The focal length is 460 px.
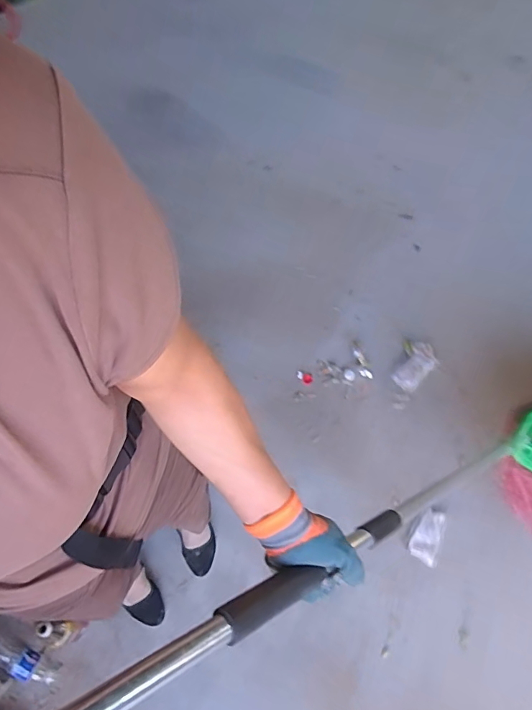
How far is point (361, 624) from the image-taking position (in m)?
1.232

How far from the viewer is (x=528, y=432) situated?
110.5 centimetres

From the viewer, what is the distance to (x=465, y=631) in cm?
123.5

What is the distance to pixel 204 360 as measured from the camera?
0.413 metres

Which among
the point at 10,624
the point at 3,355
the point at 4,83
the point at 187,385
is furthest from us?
the point at 10,624

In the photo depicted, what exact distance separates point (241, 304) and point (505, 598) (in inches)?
48.59

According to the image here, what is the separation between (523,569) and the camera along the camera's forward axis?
1.341m

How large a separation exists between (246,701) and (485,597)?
2.311 feet

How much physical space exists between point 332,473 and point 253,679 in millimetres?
617

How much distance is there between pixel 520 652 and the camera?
122.9 cm

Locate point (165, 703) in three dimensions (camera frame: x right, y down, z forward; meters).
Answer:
(-0.262, 0.901, 1.104)

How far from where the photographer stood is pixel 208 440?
428 mm

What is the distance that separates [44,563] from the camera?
38.3 cm

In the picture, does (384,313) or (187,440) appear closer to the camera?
(187,440)

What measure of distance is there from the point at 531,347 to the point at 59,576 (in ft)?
6.263

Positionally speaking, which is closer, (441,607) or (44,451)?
(44,451)

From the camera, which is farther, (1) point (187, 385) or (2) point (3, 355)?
(1) point (187, 385)

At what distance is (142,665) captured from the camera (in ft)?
1.110

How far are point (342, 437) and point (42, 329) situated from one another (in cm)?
140.6

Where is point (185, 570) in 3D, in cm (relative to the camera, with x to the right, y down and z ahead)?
(-22.9, 60.3, 122.4)

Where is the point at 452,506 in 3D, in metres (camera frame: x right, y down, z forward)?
(0.540, 0.452, 1.400)

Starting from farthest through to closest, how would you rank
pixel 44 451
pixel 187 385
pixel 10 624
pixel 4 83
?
pixel 10 624, pixel 187 385, pixel 44 451, pixel 4 83

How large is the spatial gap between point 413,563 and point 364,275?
1046 mm
